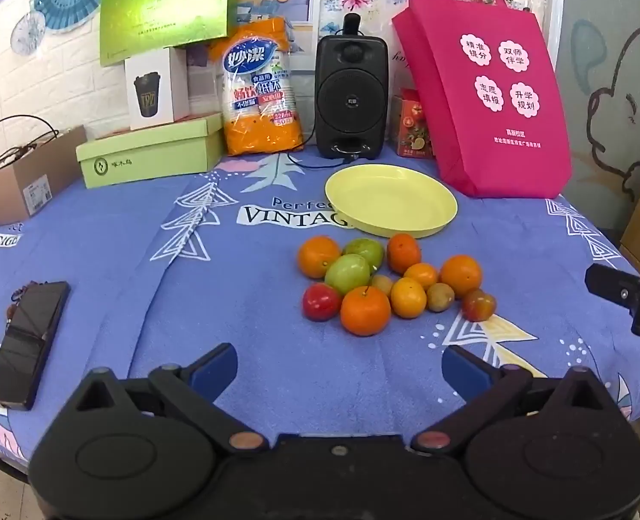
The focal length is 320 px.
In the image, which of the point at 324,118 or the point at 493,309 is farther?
the point at 324,118

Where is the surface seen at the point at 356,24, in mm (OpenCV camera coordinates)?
(59, -431, 463)

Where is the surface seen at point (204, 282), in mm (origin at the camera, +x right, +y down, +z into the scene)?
(-119, 23, 314)

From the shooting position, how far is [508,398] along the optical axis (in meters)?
0.070

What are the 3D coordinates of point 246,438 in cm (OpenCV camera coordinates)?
(-1.6, 3.9, 6.1)

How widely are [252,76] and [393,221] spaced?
14.66 inches

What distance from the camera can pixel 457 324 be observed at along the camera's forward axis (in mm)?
270

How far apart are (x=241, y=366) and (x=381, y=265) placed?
0.572ft

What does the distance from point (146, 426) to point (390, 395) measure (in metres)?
0.196

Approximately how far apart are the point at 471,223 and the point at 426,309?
201 millimetres

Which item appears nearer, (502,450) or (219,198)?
(502,450)

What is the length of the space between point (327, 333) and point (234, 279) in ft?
0.378

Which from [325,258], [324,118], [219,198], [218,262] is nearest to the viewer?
[325,258]

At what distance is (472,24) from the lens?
1.424ft

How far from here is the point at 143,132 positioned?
0.460 metres

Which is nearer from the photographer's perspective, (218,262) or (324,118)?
(218,262)

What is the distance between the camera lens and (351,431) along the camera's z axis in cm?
19.7

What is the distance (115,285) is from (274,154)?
0.381 meters

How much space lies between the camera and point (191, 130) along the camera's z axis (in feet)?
1.545

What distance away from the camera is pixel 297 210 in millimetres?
429

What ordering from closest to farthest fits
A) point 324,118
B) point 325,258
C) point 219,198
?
point 325,258, point 219,198, point 324,118

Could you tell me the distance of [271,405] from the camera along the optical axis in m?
0.214

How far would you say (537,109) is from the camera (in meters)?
0.461
